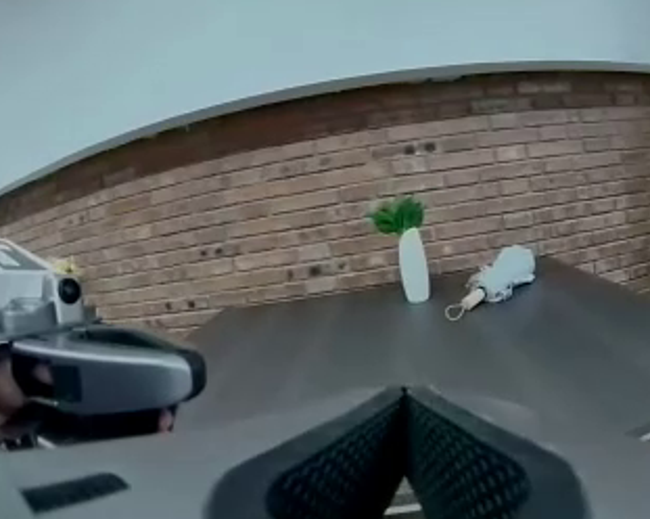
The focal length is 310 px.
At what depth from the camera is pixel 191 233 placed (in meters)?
1.20

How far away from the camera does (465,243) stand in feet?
3.32

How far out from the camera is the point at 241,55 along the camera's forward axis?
910 mm

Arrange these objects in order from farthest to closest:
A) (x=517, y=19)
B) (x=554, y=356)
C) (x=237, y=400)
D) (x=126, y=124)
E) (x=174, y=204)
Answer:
(x=174, y=204) > (x=126, y=124) > (x=517, y=19) > (x=237, y=400) > (x=554, y=356)

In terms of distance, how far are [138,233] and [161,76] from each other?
0.60 metres

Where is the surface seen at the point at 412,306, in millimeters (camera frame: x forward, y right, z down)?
(834, 234, 131)

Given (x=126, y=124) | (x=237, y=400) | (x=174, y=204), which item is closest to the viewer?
(x=237, y=400)

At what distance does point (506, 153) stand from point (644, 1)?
0.90 meters

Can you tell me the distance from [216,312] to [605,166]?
1.60 m

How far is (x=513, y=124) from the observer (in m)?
0.90

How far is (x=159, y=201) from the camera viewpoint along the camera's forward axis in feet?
3.94

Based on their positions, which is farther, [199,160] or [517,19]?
[199,160]

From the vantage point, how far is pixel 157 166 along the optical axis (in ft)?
3.86

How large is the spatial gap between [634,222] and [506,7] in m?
0.97

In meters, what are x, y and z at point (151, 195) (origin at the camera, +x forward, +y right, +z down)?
(1.202, -0.683, -0.233)

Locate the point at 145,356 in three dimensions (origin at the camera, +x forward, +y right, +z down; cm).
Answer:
(16.2, -9.6, 5.1)

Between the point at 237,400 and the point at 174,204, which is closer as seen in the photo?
the point at 237,400

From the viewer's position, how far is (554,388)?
1.191ft

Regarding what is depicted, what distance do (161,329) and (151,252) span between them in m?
0.32

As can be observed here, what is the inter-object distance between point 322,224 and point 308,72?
0.50 metres

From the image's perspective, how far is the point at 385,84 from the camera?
96.5 centimetres

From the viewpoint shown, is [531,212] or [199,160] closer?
[531,212]

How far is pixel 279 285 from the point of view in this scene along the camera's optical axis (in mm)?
1164
